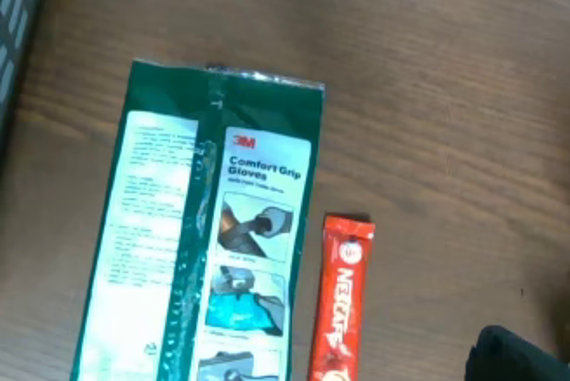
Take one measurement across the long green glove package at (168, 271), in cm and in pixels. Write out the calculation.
True span ≈ 13.0 cm
Edge pixels: (94, 263), (295, 286)
Span in pixels = √((295 − 94)² + (286 − 263)²) = 202 px
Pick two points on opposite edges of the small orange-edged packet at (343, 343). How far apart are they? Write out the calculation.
True span ≈ 2.9 cm
Edge pixels: (314, 341), (359, 345)
Span in pixels = √((359 − 314)² + (345 − 341)²) = 45 px
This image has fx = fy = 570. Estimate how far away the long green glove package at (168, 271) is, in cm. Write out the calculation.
Distance = focal length × true span ÷ span in pixels = 570 × 13.0 ÷ 202 = 36.7 cm
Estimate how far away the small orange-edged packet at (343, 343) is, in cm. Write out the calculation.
Distance = focal length × true span ÷ span in pixels = 570 × 2.9 ÷ 45 = 36.7 cm
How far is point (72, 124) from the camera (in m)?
0.394
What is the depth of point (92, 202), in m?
0.381
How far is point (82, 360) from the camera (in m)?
0.347
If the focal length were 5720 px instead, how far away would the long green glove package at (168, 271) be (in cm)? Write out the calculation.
Distance = focal length × true span ÷ span in pixels = 5720 × 13.0 ÷ 202 = 368.1 cm
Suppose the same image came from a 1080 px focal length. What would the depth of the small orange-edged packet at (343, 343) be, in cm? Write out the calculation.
Distance = focal length × true span ÷ span in pixels = 1080 × 2.9 ÷ 45 = 69.6 cm
